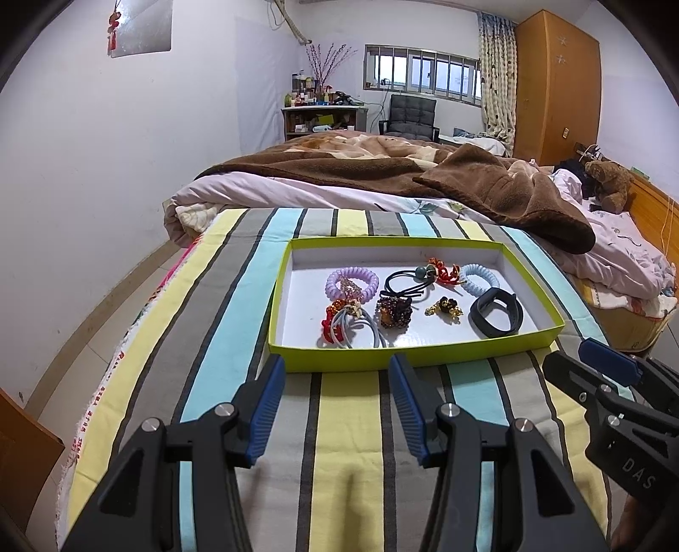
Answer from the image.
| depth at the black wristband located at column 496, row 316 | 23.7 centimetres |
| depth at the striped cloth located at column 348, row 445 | 15.1 centimetres |
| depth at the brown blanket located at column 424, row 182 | 62.1 centimetres |
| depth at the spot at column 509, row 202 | 52.9 centimetres |
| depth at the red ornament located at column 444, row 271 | 27.3 centimetres |
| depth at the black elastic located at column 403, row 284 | 27.4 centimetres |
